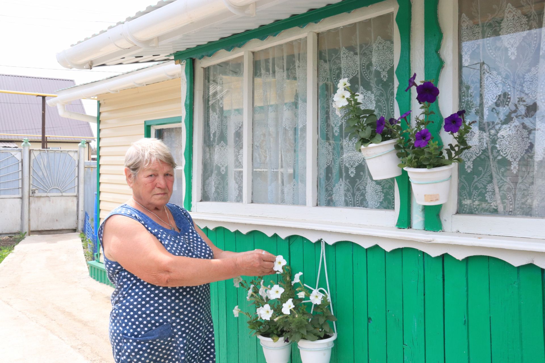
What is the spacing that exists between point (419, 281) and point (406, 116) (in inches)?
30.2

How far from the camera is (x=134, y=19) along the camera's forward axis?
2680 millimetres

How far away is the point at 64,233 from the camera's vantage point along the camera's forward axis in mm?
12188

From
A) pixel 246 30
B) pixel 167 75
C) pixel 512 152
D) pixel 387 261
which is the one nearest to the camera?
pixel 512 152

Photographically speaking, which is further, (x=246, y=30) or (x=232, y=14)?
(x=246, y=30)

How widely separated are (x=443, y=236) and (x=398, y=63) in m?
0.83

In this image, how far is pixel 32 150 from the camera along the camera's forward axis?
1188cm

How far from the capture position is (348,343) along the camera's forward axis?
2.33 meters

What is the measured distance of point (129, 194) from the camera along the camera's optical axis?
670cm

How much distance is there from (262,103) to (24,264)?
7.57m

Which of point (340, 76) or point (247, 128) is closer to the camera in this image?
point (340, 76)

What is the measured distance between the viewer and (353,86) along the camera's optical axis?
92.4 inches

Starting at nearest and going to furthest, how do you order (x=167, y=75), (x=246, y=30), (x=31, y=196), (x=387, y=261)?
(x=387, y=261) → (x=246, y=30) → (x=167, y=75) → (x=31, y=196)

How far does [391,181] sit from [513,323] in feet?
2.63

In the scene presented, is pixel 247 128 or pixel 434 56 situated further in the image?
pixel 247 128

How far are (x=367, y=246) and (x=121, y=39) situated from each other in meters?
1.96

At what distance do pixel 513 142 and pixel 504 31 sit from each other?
465 millimetres

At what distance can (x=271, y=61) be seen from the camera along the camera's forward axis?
9.15 feet

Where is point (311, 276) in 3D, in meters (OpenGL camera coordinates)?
(0.22, -0.54, -2.51)

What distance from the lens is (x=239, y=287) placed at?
2869 millimetres

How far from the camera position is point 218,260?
6.91 ft

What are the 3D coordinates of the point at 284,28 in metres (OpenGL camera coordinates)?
(0.07, 0.89, -2.57)

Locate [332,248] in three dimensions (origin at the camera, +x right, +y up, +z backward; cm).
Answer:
(33, -36, -240)
